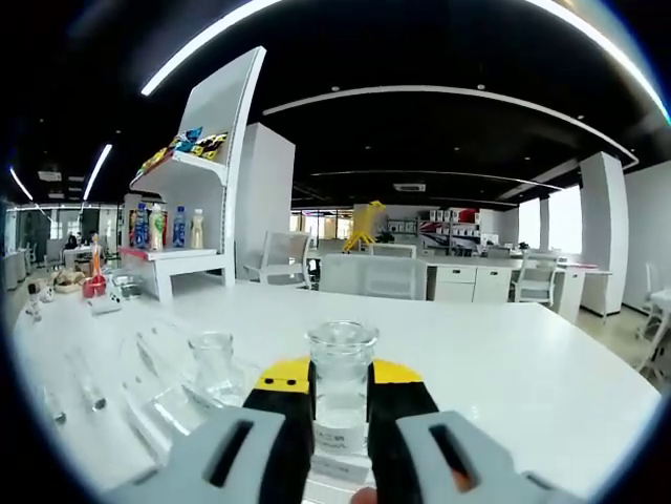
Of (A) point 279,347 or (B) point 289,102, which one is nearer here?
(A) point 279,347

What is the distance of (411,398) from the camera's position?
0.229 ft

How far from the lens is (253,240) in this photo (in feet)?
8.882

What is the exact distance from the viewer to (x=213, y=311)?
0.588 m

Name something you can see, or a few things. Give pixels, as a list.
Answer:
- transparent reagent rack (126, 394)
- clear glass reagent bottle (341, 394)

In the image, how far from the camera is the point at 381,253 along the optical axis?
2.020 meters

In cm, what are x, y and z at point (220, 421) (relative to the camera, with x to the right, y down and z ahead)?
(-3.9, 5.2, 4.5)

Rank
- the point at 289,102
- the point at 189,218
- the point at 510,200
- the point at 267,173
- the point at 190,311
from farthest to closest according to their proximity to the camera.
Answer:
the point at 510,200
the point at 267,173
the point at 289,102
the point at 189,218
the point at 190,311

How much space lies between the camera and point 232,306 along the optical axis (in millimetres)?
657

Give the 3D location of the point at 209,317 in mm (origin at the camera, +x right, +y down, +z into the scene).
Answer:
(-390, 186, 531)

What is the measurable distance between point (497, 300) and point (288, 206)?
322.1cm

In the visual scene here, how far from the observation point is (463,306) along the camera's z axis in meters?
0.711

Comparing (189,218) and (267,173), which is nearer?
(189,218)

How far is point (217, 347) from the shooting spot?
0.135m

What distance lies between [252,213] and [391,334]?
2.618 meters

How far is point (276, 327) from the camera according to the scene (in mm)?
535

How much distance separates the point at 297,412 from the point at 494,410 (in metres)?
0.322

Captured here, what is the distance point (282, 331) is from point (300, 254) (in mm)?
1531
